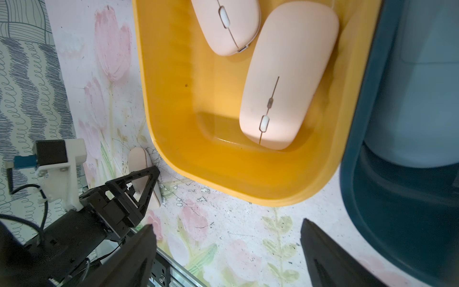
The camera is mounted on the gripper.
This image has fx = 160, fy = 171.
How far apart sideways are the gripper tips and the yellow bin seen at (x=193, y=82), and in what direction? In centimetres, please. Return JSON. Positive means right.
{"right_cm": -4.1}
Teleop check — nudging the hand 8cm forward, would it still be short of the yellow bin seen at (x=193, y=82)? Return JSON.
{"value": true}
